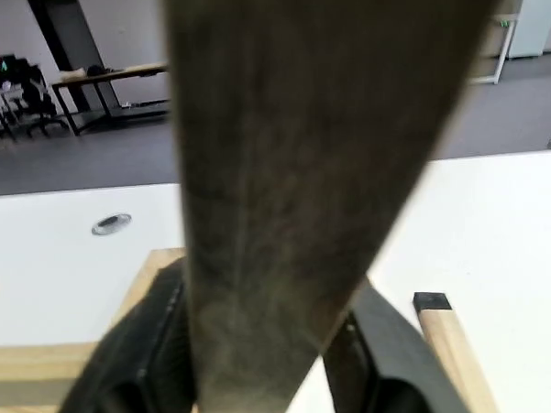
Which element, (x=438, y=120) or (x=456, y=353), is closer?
(x=438, y=120)

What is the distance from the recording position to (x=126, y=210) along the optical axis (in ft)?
1.342

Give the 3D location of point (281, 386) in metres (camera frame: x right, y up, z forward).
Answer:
(0.002, -0.047, 0.069)

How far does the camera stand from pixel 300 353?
6.3 cm

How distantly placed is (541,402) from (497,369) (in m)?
0.028

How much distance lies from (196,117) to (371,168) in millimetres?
25

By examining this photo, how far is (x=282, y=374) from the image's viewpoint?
6.7cm

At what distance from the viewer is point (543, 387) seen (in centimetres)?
17.3

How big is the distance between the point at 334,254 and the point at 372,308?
0.090 feet

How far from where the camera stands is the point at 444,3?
0.118 ft

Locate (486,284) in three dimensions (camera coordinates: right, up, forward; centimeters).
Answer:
(18.3, -6.8, 24.1)

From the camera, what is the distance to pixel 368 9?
3.6cm

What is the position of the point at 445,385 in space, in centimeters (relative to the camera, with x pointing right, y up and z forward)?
(3.2, -3.4, 5.1)

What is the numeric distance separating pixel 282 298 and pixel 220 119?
36 mm

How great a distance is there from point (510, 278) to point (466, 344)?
0.315ft

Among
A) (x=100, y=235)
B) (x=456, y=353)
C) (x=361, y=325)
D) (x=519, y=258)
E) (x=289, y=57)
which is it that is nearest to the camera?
(x=289, y=57)

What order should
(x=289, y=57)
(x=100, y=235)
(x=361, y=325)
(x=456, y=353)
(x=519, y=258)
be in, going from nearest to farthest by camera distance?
(x=289, y=57) < (x=361, y=325) < (x=456, y=353) < (x=519, y=258) < (x=100, y=235)

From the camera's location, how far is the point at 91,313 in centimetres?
25.9

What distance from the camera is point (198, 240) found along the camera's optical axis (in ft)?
0.157

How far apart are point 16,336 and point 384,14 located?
0.364m

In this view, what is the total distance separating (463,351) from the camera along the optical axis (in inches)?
7.31

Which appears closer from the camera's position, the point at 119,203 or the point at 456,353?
the point at 456,353

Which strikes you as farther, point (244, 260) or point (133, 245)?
point (133, 245)
